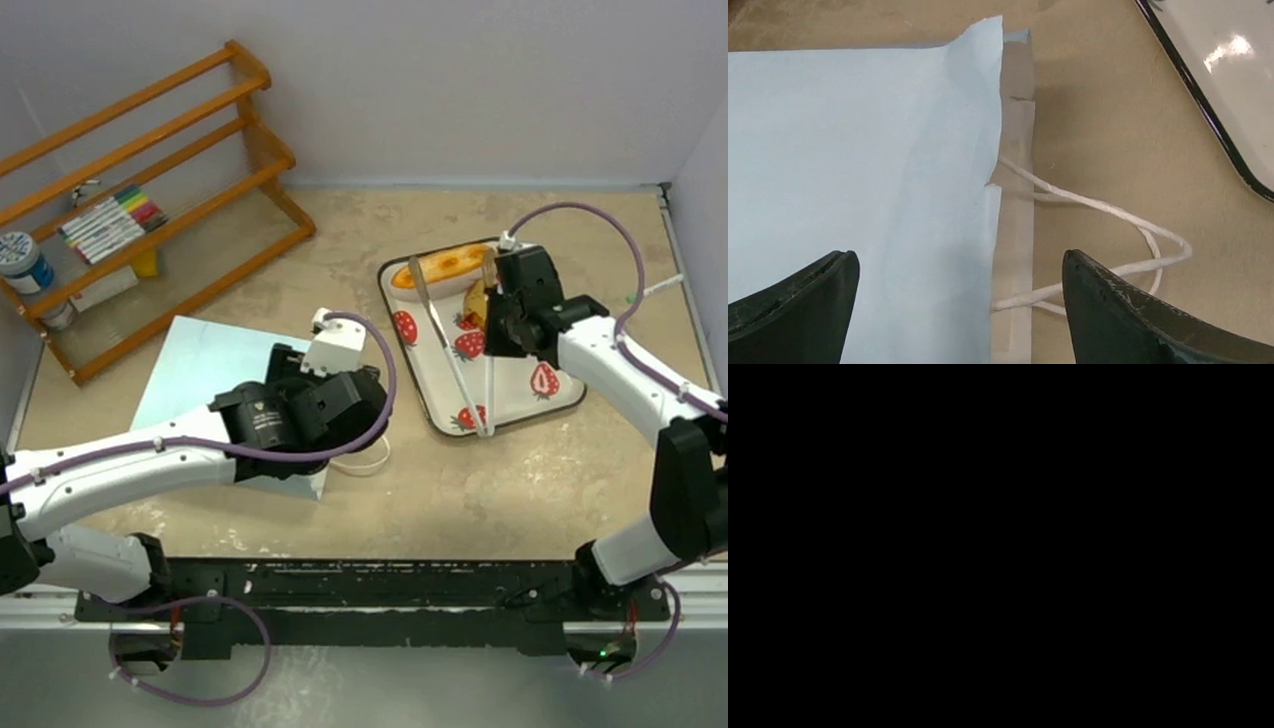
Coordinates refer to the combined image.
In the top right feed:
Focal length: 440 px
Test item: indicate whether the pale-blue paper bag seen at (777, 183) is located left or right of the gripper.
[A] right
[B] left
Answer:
B
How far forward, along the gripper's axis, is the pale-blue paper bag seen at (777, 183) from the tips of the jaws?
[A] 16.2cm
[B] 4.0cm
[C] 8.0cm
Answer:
C
